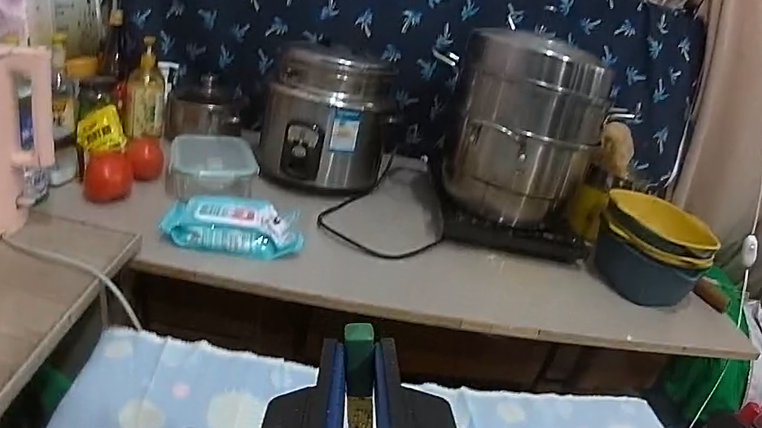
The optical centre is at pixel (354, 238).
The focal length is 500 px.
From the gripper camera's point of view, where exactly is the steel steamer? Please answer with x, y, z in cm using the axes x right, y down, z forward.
(28.3, -15.8, 76.8)
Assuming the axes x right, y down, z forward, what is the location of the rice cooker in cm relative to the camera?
(-5.3, -16.3, 86.2)
